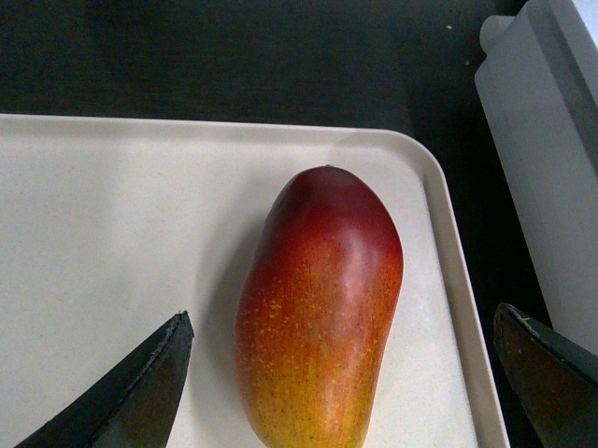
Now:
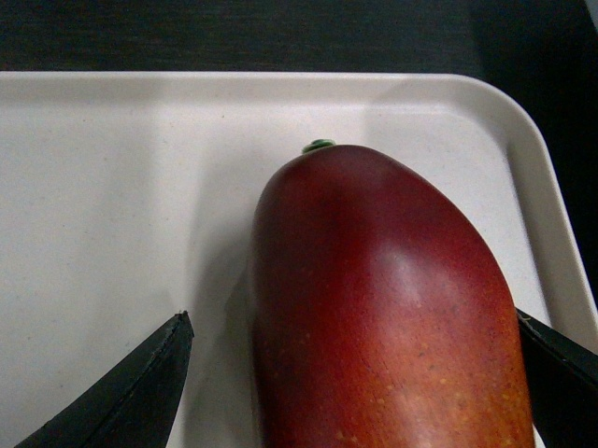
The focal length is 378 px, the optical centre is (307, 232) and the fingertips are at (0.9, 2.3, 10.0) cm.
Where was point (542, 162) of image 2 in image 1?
[441, 189]
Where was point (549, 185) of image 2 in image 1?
[445, 203]
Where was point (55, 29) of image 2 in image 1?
[127, 91]
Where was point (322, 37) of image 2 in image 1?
[304, 102]
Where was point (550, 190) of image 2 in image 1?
[446, 207]
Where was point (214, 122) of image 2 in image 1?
[230, 154]
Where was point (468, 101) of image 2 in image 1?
[397, 147]
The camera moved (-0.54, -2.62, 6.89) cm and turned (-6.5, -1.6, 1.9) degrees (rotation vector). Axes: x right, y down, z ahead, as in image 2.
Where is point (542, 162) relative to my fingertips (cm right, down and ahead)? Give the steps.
Match in image 1: (441, 189)
Lens distortion: small
Without the rotation = (441, 189) rotated by (6.5, 1.6, -1.9) degrees = (454, 139)
Shift in x = 454 - 542 = -88 px
Pixels from centre = 454 - 307 = 147 px
Depth = (focal length * move right - pixels from centre * move ahead) / shift = (378 * (-0.54) - 147 * 6.89) / (-88) = (-204.12 - 1012.83) / (-88) = -1216.95 / (-88) = 13.8 cm
Right of the camera = (x - centre x) * depth / focal length = (542 - 307) * 13.8 / 378 = 8.6 cm
Down from the camera = (y - centre y) * depth / focal length = (162 - 232) * 13.8 / 378 = -2.6 cm
From the fingertips = (right, down, depth) - fingertips = (8.6, -2.6, 13.8) - (0.9, 2.3, 10.0) = (7.7, -4.9, 3.8) cm
Between the fingers? no
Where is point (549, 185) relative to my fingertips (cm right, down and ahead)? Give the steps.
Match in image 1: (445, 203)
Lens distortion: small
Without the rotation = (445, 203) rotated by (6.5, 1.6, -1.9) degrees = (458, 154)
Shift in x = 458 - 549 = -91 px
Pixels from centre = 458 - 307 = 151 px
Depth = (focal length * move right - pixels from centre * move ahead) / shift = (378 * (-0.54) - 151 * 6.89) / (-91) = (-204.12 - 1040.39) / (-91) = -1244.51 / (-91) = 13.7 cm
Right of the camera = (x - centre x) * depth / focal length = (549 - 307) * 13.7 / 378 = 8.8 cm
Down from the camera = (y - centre y) * depth / focal length = (185 - 232) * 13.7 / 378 = -1.7 cm
From the fingertips = (right, down, depth) - fingertips = (8.8, -1.7, 13.7) - (0.9, 2.3, 10.0) = (7.9, -4.0, 3.7) cm
Between the fingers? no
